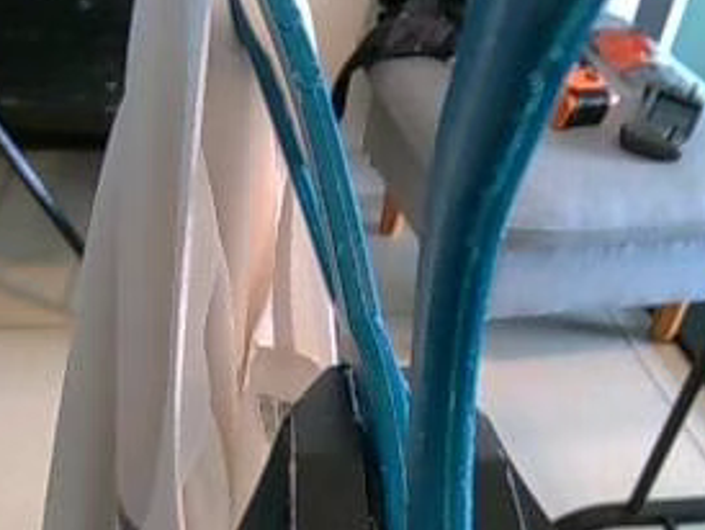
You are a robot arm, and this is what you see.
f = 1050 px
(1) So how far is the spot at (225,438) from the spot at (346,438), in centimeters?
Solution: 6.3
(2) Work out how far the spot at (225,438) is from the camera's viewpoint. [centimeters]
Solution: 14.6
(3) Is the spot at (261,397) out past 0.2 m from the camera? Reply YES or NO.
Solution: NO
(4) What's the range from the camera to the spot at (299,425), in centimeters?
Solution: 8.8
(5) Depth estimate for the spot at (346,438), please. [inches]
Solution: 3.4
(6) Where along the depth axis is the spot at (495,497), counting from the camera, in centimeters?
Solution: 8.2
